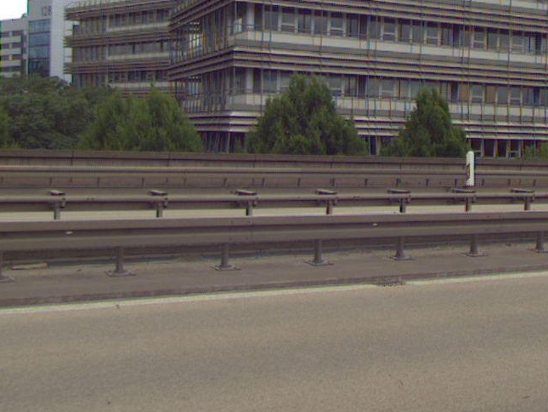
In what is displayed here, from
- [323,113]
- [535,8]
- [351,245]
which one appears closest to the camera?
[351,245]

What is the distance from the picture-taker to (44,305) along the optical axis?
26.1 ft

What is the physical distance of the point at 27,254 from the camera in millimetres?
9848

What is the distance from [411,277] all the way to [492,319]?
2.44 m

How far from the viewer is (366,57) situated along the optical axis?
6050 cm

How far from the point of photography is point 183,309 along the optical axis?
7.85m

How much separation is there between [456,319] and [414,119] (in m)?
36.6

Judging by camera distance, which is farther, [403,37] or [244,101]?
[403,37]

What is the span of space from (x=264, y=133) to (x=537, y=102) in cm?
3850

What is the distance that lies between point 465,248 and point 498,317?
14.4ft

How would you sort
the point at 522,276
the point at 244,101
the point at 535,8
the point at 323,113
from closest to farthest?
1. the point at 522,276
2. the point at 323,113
3. the point at 244,101
4. the point at 535,8

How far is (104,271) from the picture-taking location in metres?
9.42

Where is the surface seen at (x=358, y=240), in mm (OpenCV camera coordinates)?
(1222, 470, 12034)

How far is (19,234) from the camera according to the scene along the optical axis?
881 cm

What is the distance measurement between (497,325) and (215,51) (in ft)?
177

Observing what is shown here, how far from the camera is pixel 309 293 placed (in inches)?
350

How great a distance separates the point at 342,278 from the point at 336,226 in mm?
1006

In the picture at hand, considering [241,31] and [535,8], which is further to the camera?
[535,8]

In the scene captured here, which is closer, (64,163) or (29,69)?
(64,163)

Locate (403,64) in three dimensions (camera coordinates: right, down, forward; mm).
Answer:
(10409, -10894, 66301)

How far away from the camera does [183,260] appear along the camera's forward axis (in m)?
10.4

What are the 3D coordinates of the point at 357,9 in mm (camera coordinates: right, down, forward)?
(6229, -14041, 61420)

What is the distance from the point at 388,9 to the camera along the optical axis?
60824mm
